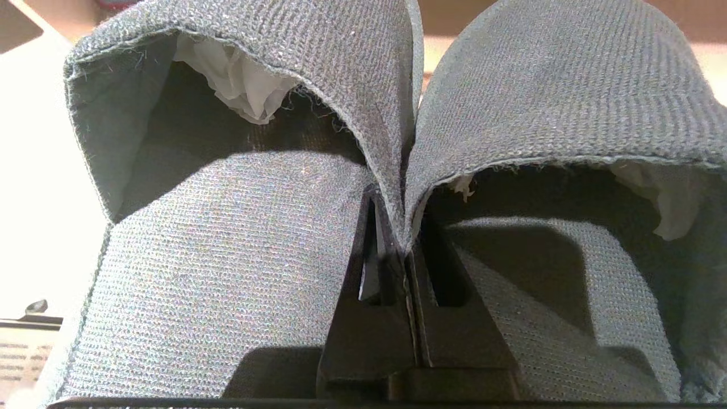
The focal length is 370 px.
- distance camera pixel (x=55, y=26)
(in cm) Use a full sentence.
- The z-distance from the camera to pixel (x=55, y=26) is 54.2 centimeters.
